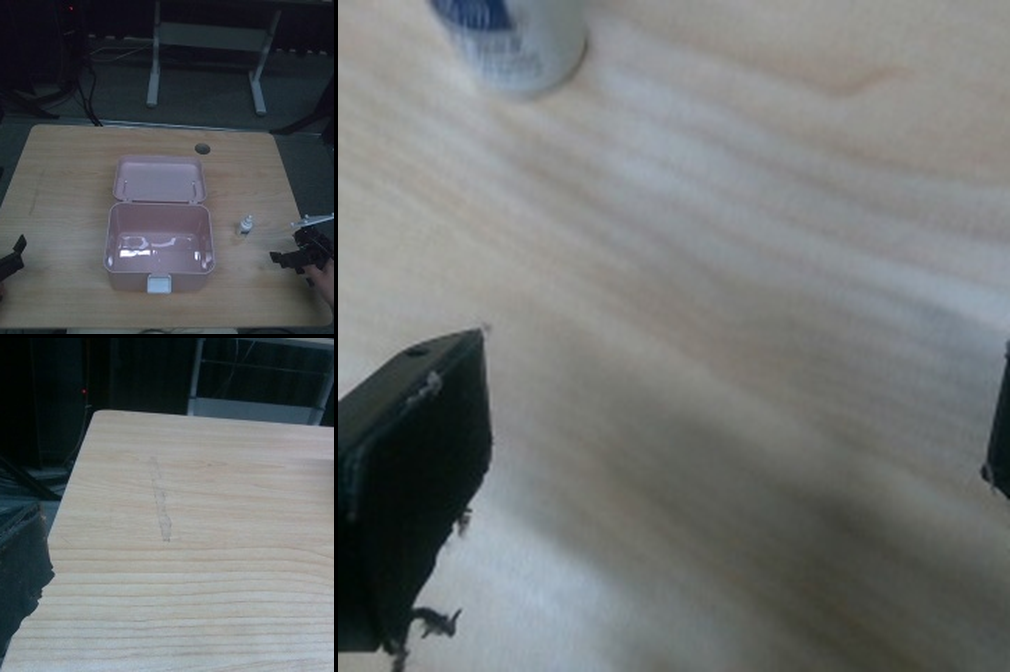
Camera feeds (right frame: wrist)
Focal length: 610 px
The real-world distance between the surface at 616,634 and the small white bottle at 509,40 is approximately 126 mm.
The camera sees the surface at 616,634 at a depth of 120 mm.
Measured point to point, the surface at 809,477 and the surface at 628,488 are 38 mm apart.
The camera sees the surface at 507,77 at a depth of 141 mm.
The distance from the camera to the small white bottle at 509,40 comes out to 131 mm.
